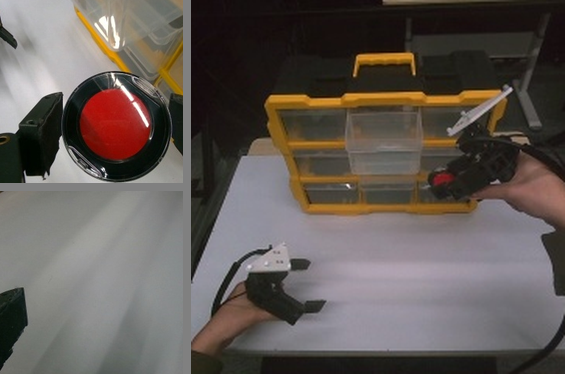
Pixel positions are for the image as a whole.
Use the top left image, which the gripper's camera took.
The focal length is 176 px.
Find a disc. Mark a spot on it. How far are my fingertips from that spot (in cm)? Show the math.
Where the fingertips would meet: at (111, 104), depth ≈ 11.2 cm
Disc: at (115, 125), depth ≈ 8.1 cm
Forward = object depth - fingertip depth = 8.1 - 11.2 = -3.1 cm
Right of the fingertips ≈ -0.1 cm
Down from the fingertips ≈ 0.7 cm
Distance = √(forward² + right² + down²) = √((-3.1)² + (-0.1)² + 0.7²) = 3.2 cm
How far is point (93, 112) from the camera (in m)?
0.08
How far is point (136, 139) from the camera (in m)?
0.08
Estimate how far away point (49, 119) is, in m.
0.07
